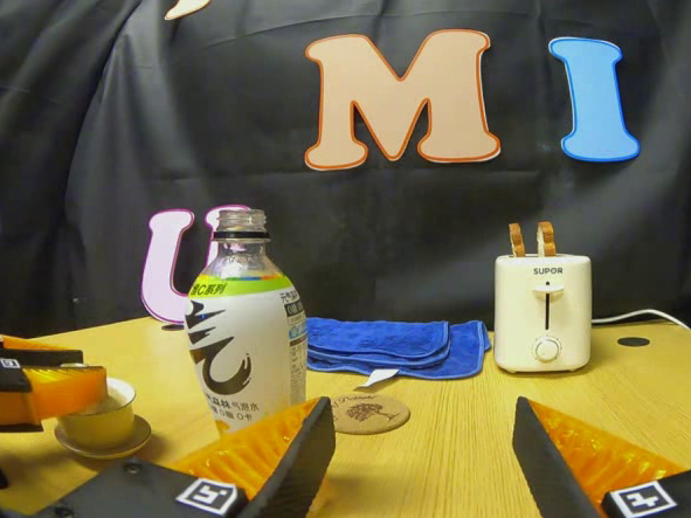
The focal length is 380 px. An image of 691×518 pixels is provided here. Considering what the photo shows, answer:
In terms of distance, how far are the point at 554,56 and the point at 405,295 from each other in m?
0.632

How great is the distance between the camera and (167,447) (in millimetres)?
260

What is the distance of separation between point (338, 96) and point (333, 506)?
2.443 ft

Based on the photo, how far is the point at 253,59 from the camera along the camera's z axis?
0.733 metres

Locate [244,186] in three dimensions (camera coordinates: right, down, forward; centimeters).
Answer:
(-21.2, -16.3, 74.0)

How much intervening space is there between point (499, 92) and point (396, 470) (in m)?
0.711

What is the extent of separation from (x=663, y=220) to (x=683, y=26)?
54.0 cm

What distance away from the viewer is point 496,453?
26.6cm

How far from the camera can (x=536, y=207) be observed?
0.621 meters

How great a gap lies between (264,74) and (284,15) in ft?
0.623

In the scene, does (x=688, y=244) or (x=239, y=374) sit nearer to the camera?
(x=239, y=374)

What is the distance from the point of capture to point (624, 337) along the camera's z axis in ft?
1.643

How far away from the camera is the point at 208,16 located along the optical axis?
755 millimetres

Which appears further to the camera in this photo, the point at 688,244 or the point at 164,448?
the point at 688,244

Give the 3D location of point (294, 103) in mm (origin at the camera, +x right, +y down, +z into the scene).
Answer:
(-122, -360, 716)

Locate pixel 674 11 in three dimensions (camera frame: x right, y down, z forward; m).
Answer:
(0.691, -0.655, 0.405)

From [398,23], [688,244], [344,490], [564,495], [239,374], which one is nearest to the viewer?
[564,495]

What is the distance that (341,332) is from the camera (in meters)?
0.654

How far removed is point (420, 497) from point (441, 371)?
0.915ft

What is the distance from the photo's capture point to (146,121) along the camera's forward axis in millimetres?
777

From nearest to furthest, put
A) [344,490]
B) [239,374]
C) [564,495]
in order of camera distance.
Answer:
[564,495] < [239,374] < [344,490]

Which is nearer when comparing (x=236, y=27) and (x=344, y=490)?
(x=344, y=490)

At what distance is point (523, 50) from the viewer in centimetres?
58.1
